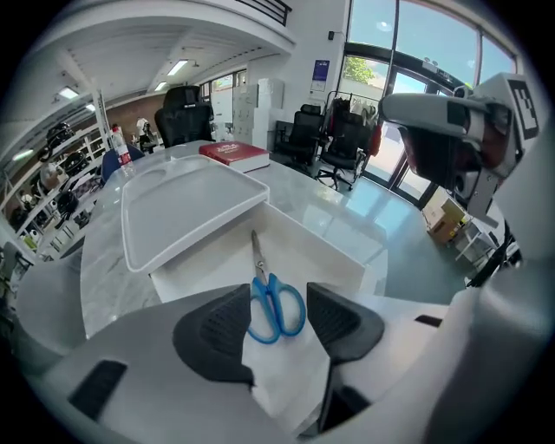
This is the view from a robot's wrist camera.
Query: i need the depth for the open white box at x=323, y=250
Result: 6.3 inches
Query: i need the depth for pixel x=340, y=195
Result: 14.8 inches
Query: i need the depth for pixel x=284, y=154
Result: 112.8 inches
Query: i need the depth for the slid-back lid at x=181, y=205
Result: 6.0 inches
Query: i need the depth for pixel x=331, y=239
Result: 9.7 inches
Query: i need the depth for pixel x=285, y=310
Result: 5.5 inches
